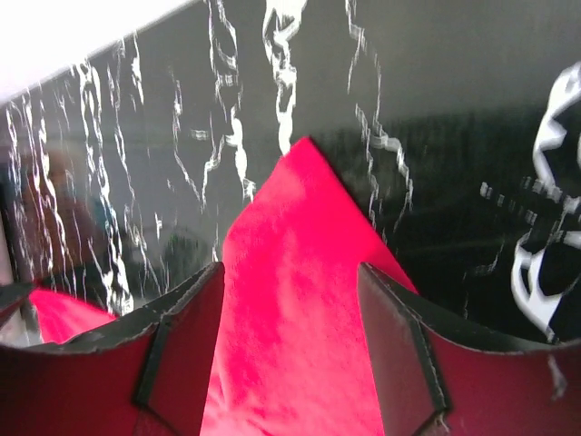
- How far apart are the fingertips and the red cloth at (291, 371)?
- ~2.8 in
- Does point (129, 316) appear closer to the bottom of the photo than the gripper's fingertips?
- yes
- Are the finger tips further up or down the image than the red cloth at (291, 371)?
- up
